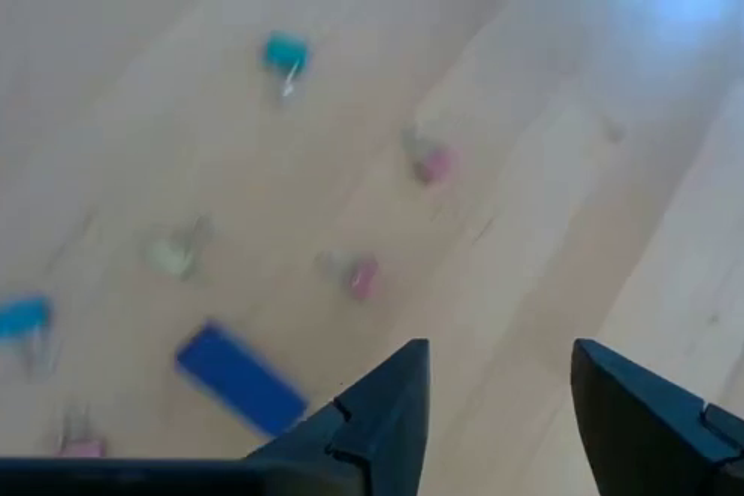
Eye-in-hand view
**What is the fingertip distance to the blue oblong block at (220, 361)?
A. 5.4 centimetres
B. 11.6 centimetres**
B

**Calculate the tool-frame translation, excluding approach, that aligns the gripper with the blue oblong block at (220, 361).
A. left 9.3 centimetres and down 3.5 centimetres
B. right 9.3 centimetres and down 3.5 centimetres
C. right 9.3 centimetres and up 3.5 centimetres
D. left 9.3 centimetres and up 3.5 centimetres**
A

